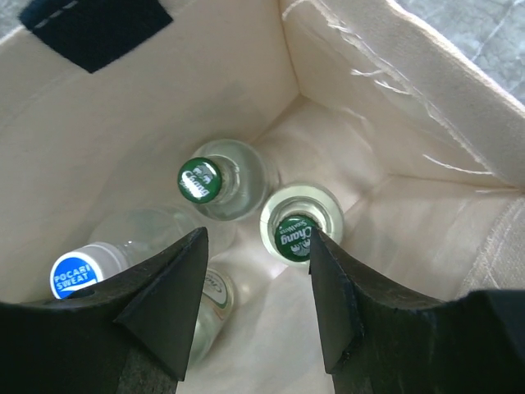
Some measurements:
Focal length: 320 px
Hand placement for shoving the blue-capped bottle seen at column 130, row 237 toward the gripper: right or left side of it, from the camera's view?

Left.

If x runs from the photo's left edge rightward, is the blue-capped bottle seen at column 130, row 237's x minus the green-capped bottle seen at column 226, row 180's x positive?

No.

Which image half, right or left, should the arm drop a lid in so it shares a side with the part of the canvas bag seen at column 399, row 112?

Right.

